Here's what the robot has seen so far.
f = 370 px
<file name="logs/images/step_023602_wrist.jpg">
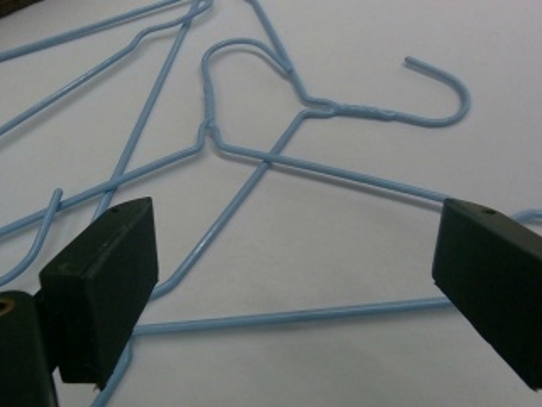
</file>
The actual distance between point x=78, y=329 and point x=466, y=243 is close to 8 centimetres.
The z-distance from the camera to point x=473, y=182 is 20 centimetres.
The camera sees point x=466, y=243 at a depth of 9 centimetres.
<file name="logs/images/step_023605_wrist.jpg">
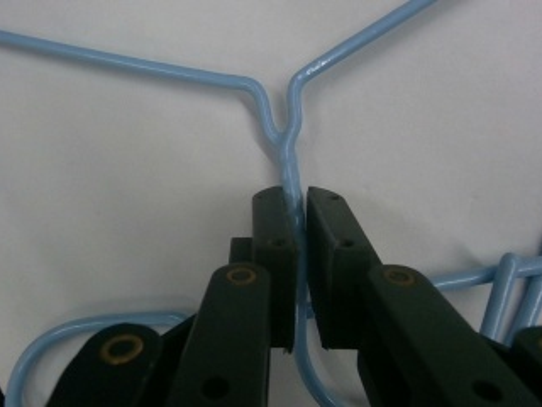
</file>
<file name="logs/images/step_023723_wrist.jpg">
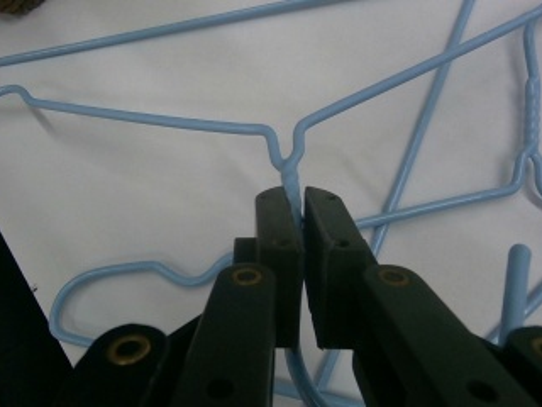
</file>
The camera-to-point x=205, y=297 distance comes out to 17 centimetres.
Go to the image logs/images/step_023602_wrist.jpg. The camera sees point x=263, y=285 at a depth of 17 centimetres.
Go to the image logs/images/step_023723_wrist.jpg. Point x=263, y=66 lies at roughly 19 centimetres from the camera.
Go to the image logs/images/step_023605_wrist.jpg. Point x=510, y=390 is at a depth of 4 centimetres.
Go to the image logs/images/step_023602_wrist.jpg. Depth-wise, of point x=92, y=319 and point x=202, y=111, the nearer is point x=92, y=319.
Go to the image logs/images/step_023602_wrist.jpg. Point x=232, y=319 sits 16 centimetres from the camera.
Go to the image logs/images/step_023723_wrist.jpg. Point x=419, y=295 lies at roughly 6 centimetres from the camera.
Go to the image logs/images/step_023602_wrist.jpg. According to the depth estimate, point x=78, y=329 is 6 centimetres from the camera.
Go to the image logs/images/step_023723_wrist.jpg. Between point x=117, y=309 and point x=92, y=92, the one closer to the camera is point x=117, y=309.
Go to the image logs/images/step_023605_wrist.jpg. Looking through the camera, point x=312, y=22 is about 12 centimetres away.
